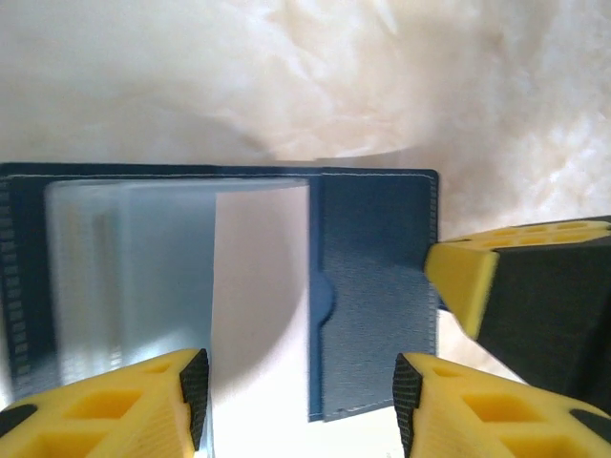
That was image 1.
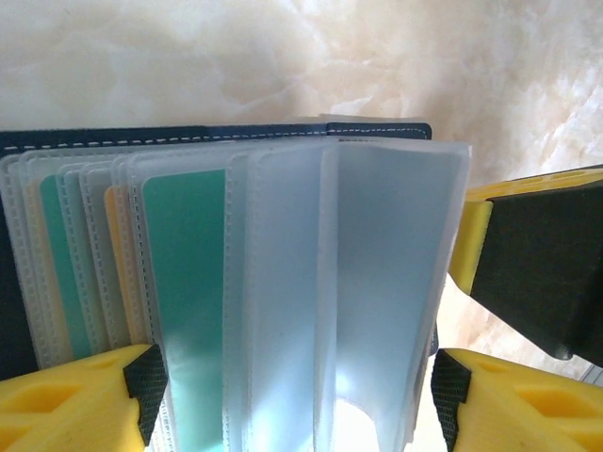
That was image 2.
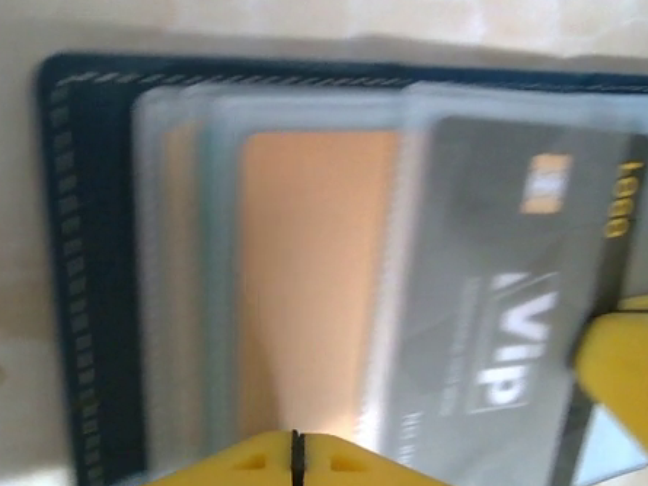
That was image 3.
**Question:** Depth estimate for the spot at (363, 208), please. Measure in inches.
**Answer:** 3.8

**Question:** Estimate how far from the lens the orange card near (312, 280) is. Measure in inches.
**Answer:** 3.8

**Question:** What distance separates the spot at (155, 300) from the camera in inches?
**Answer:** 3.4

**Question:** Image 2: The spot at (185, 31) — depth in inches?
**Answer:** 3.7

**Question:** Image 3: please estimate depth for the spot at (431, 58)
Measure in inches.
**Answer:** 4.1

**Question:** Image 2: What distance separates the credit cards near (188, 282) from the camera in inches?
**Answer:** 3.4

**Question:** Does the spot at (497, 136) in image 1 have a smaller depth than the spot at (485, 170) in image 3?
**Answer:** no

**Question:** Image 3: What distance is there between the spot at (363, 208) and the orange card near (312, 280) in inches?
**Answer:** 0.6

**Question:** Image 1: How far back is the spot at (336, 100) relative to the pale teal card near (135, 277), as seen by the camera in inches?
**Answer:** 1.6

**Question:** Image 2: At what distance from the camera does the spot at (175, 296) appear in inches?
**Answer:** 3.4

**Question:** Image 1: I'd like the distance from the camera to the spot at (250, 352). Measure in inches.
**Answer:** 5.3

